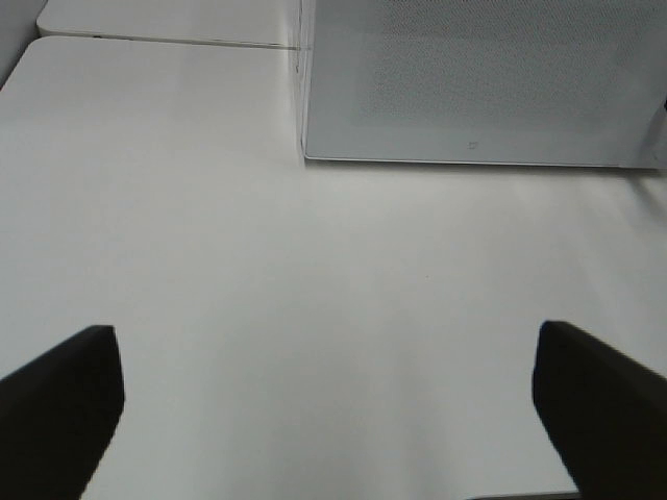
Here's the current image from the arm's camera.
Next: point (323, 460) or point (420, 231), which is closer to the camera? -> point (323, 460)
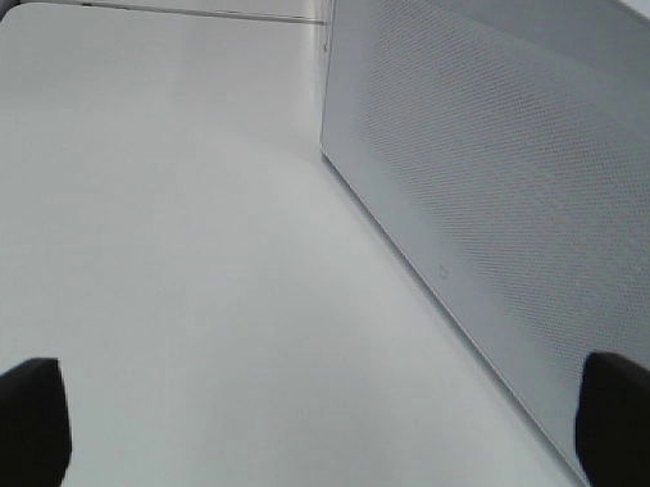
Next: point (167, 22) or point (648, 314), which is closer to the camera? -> point (648, 314)
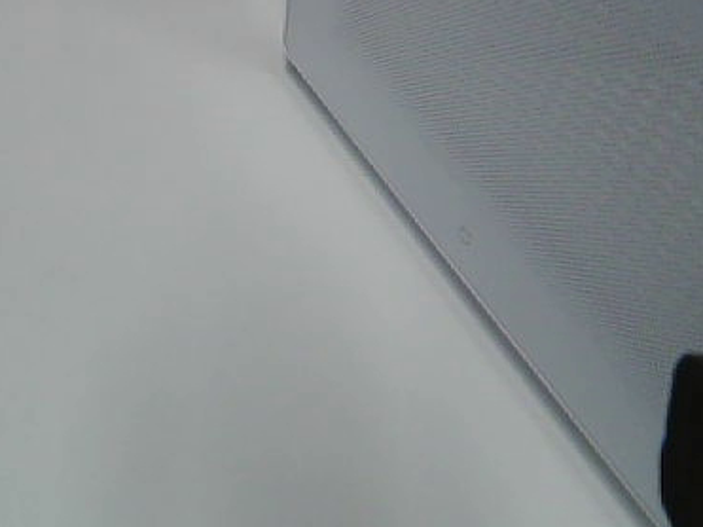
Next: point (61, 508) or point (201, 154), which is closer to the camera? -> point (61, 508)
